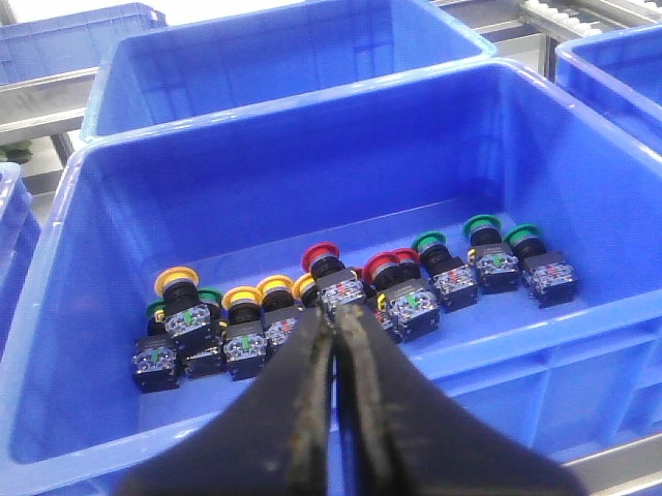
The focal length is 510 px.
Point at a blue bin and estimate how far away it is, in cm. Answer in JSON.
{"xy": [178, 72], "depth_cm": 74.9}
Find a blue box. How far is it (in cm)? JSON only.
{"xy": [39, 49], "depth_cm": 132.6}
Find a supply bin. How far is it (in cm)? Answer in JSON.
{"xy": [19, 227], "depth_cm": 42.4}
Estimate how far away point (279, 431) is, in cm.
7.1
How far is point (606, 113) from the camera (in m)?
0.450
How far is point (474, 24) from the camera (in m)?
1.166
